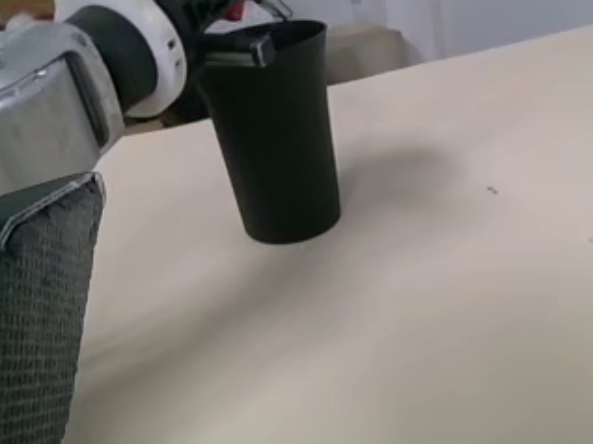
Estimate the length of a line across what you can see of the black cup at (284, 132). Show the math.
True span ≈ 6.2 cm
Edge pixels: (218, 138), (331, 128)
Apparent span = √((331 − 218)² + (138 − 128)²) = 113 px
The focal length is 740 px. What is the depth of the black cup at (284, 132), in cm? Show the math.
Depth = focal length × true span / apparent span = 740 × 6.2 / 113 = 40.6 cm
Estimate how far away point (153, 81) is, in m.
0.303
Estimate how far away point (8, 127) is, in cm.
24.5
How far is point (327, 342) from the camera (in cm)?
32.0
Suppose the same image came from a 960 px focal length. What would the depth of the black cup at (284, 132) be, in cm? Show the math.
Depth = focal length × true span / apparent span = 960 × 6.2 / 113 = 52.7 cm
